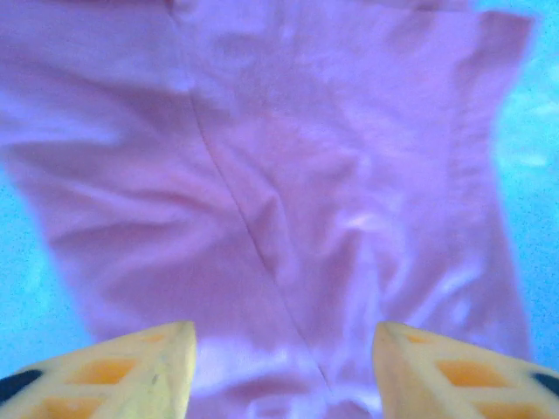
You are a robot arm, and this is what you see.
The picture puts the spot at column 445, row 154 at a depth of 204mm.
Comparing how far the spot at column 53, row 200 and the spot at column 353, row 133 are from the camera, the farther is the spot at column 353, row 133.
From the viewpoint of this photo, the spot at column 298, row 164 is 180mm away.
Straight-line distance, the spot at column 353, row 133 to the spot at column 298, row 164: 36mm.
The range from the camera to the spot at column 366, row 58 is 184mm.
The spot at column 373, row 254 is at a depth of 198mm.
